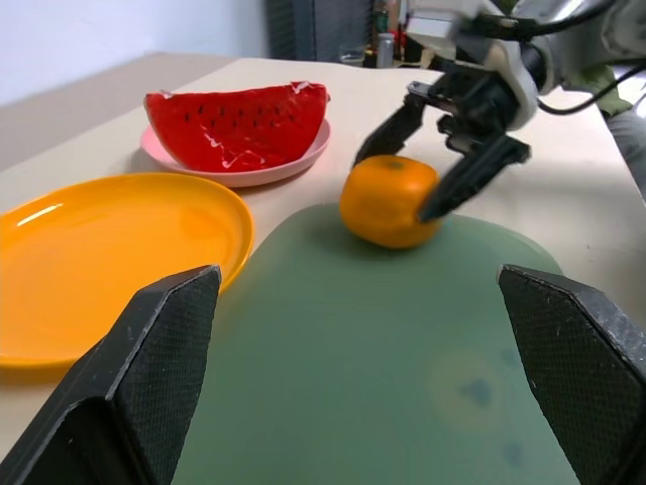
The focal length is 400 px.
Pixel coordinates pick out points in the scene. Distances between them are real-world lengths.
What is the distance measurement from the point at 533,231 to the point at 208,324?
0.899 ft

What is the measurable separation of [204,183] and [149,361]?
307mm

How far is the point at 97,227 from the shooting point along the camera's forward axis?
32.4 cm

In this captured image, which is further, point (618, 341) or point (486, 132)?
point (486, 132)

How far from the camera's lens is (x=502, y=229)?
29.6 cm

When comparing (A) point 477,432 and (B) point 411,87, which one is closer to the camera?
(A) point 477,432

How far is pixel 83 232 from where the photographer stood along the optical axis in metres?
0.318

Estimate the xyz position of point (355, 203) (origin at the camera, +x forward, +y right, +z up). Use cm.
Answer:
(27.3, 2.2, 2.8)

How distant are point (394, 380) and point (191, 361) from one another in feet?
0.466

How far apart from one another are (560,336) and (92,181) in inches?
15.28

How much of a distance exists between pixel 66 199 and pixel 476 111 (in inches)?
13.41

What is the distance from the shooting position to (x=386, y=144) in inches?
12.46

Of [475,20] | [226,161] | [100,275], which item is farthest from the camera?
[226,161]

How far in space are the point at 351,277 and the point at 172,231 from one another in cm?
15.5

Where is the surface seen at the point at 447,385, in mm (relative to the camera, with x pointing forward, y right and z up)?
(196, 61, -70)

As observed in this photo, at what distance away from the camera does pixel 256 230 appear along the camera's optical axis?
31.4 centimetres

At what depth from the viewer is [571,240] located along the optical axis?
0.285 m

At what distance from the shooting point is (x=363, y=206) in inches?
10.61

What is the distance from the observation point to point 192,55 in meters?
0.826

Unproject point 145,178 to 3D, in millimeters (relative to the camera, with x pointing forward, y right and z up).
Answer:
(366, -165, 61)

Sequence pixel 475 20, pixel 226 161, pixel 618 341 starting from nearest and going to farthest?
pixel 618 341, pixel 475 20, pixel 226 161

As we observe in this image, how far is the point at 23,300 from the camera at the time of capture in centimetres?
25.7

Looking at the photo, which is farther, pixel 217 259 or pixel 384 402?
pixel 217 259
